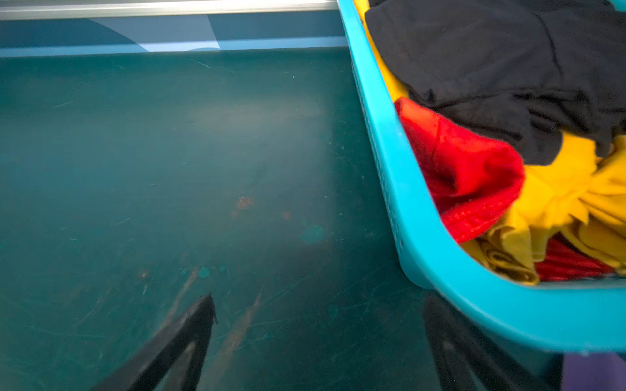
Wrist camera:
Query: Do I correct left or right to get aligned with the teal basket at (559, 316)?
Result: right
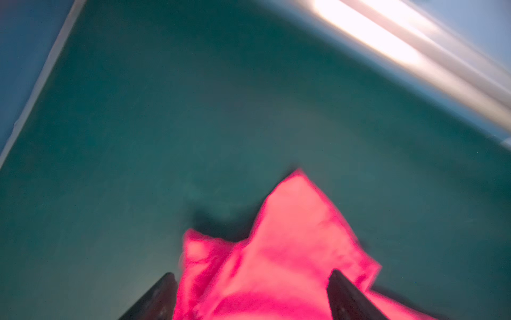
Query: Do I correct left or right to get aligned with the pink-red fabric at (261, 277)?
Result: right
